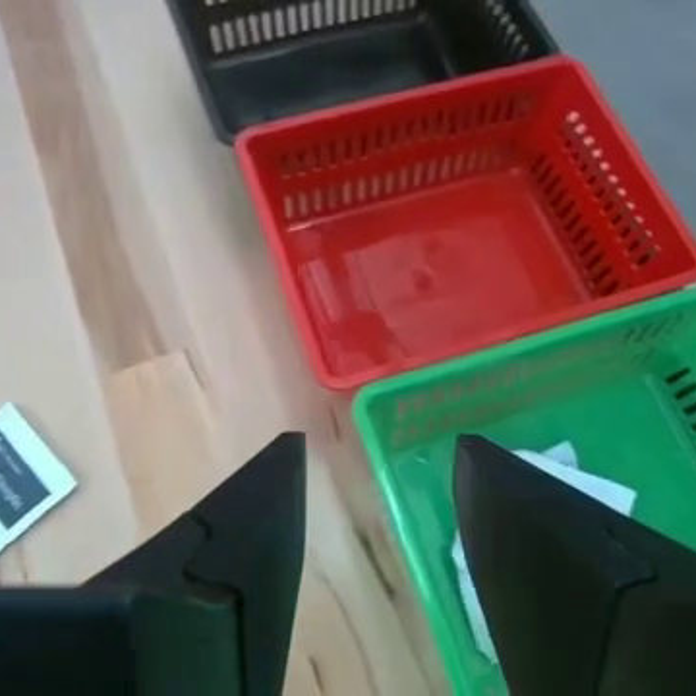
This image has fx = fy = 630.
Seen from the wrist camera, is moving the green bin at <631, 445> toward the red bin at <457, 232> a move to the right or to the left?

Left

In the image, should the green bin at <631, 445> move up or down to reach the red bin at <457, 232>?

Up

